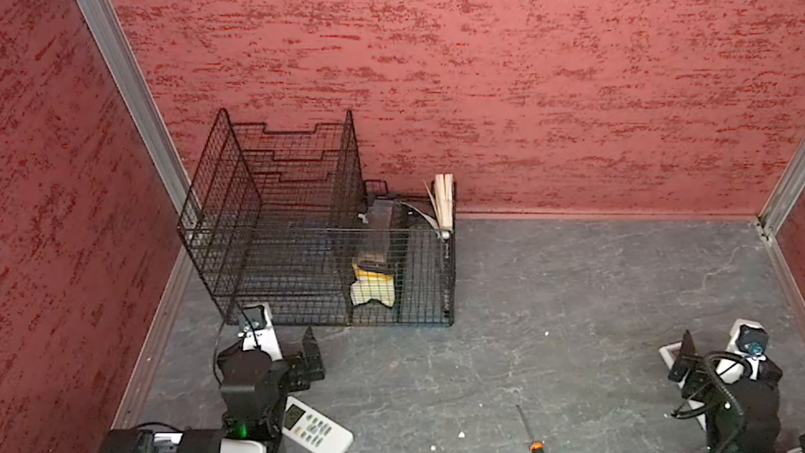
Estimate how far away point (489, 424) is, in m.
0.953
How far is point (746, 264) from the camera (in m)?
1.179
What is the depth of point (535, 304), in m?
1.105
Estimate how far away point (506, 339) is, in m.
1.056
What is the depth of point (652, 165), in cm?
117.1
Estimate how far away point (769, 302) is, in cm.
111.6
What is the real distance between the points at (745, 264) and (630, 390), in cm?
39.5
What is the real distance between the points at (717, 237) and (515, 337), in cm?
49.6
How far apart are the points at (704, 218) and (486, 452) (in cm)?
70.9
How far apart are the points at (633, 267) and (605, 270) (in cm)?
5.8
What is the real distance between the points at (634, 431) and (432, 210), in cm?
47.1
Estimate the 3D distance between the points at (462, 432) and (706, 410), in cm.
35.9
